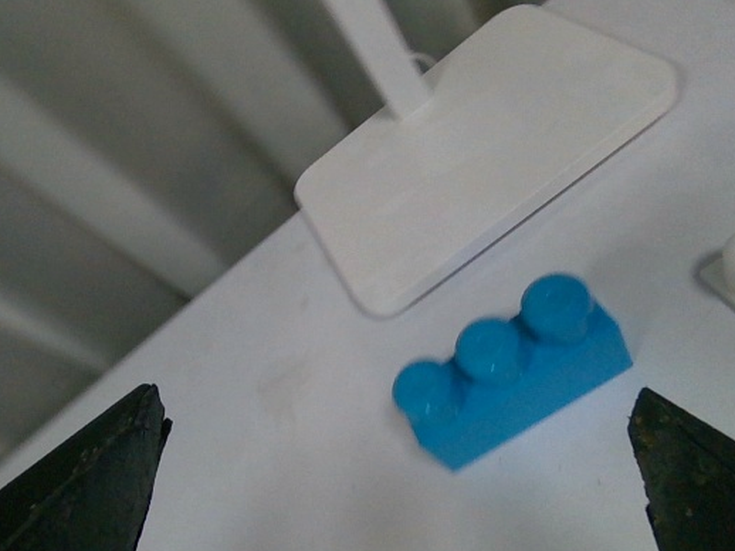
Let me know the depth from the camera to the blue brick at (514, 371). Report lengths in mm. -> 236
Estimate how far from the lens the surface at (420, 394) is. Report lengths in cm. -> 23.7
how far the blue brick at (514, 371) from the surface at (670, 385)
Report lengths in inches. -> 2.8
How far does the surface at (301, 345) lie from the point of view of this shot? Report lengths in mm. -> 374
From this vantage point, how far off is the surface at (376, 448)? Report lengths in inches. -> 11.9
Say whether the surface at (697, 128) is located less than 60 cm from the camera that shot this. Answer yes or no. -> Yes.
